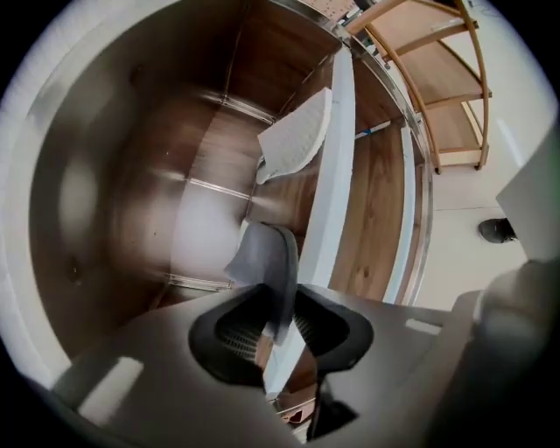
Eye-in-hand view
which nearer the shelf at (x=375, y=219) or the white slipper at (x=293, y=141) = The white slipper
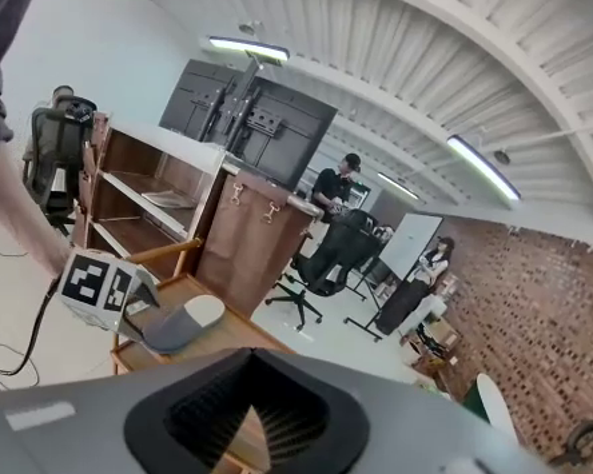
which nearer pixel (x=315, y=72) or the slipper at (x=175, y=322) = The slipper at (x=175, y=322)
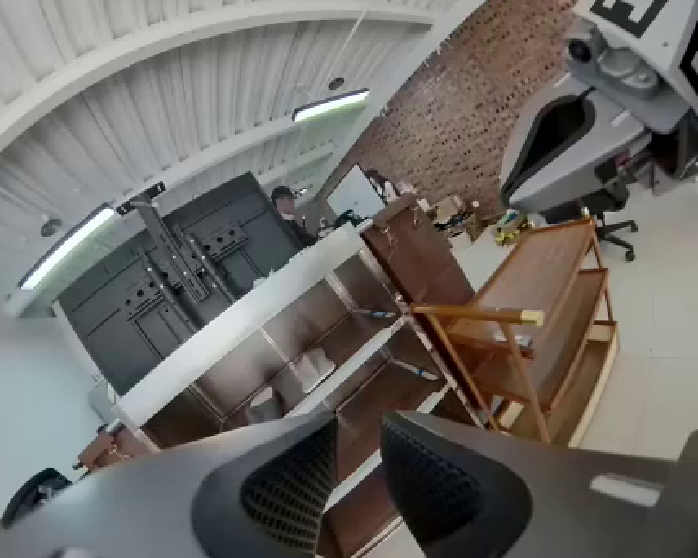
which nearer pixel (x=336, y=154) or pixel (x=380, y=302) = Pixel (x=380, y=302)
